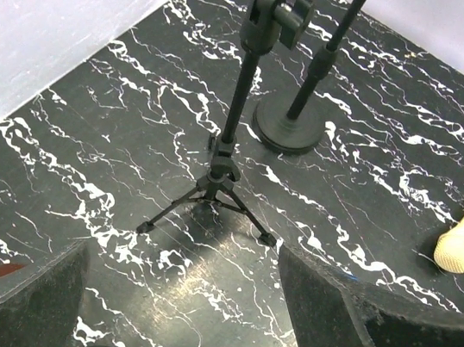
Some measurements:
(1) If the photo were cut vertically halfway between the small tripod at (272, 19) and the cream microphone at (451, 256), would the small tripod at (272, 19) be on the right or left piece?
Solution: left
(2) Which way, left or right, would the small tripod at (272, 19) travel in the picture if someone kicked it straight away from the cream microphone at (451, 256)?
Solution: left
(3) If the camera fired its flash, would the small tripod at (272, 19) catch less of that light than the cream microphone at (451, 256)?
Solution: no
